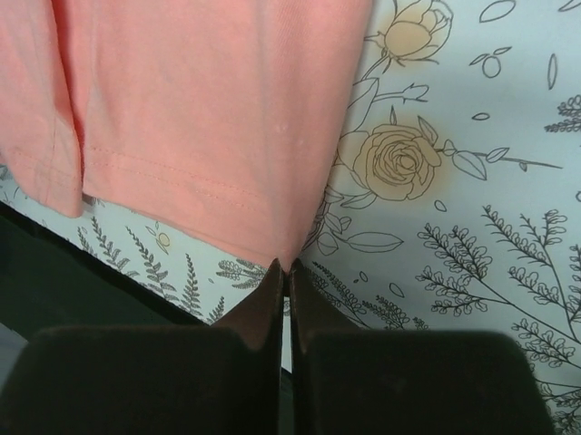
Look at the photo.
Need depth of the point at [436, 268] from the camera.
1) 12.5 cm 2) 27.1 cm
Answer:
1
Need depth of the point at [432, 318] from the camera.
1) 105.2 cm 2) 26.3 cm 3) 13.2 cm 4) 52.6 cm
Answer:
3
Need depth of the point at [240, 167] from the camera.
1) 14.1 cm 2) 19.9 cm 3) 39.6 cm 4) 28.1 cm
Answer:
1
Need depth of the point at [107, 178] from the camera.
1) 8.1 cm 2) 17.6 cm
Answer:
2
Need depth of the point at [458, 121] from the camera.
1) 10.7 cm 2) 19.5 cm
Answer:
1
Need depth of the point at [545, 333] from the camera.
1) 20.7 cm 2) 11.5 cm
Answer:
2
Range to the point at [418, 247]?
1) 56.1 cm 2) 26.5 cm 3) 12.5 cm
Answer:
3
